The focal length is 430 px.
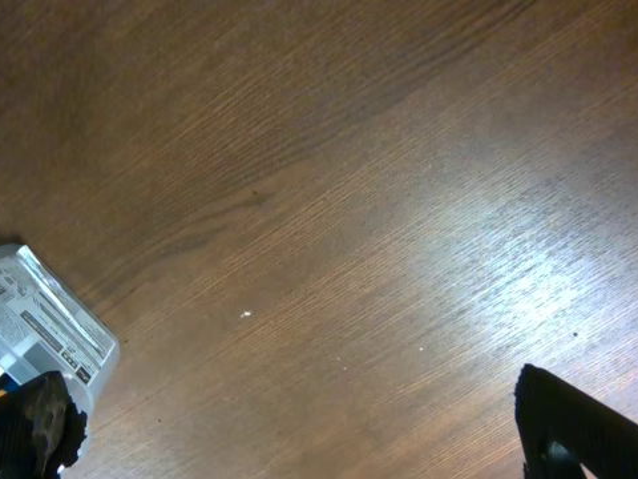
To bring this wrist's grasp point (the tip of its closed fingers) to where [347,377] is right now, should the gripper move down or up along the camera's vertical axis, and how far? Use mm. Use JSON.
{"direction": "down", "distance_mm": 71}

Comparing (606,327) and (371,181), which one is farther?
(606,327)

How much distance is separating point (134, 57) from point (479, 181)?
0.790ft

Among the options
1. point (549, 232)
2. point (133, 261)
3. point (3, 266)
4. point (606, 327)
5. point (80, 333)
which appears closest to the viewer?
point (3, 266)

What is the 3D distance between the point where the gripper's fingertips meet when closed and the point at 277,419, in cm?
26.8

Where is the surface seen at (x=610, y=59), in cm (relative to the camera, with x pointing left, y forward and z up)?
(-18.7, 29.6, 11.7)

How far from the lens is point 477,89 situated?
0.290 m

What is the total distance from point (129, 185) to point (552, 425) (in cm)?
26.7

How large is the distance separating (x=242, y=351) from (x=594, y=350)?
0.271 meters

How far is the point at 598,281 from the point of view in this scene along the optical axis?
33.8cm

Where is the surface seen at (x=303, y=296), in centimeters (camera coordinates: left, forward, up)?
(1.2, 31.3, -4.1)

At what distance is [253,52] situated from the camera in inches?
10.52

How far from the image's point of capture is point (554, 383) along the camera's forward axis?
88 millimetres

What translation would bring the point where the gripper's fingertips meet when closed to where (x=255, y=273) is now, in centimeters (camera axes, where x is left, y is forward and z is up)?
(3.6, 21.0, 1.0)

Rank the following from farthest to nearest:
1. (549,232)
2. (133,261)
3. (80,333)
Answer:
(549,232) → (133,261) → (80,333)

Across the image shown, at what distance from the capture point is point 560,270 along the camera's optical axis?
1.088 feet

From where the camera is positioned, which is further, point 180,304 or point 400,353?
point 400,353

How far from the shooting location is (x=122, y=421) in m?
0.324

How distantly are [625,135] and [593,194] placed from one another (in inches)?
1.70

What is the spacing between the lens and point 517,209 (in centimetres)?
31.5

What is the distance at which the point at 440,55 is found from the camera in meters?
0.282

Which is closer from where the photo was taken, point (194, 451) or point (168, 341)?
point (168, 341)

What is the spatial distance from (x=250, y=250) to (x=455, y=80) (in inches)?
6.91

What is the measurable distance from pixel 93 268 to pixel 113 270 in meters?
0.014

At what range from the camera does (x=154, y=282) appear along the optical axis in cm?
29.8

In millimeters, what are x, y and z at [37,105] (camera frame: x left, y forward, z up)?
(180, 258, 86)

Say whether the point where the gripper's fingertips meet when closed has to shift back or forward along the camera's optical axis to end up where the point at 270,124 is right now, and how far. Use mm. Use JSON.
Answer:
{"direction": "forward", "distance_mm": 185}
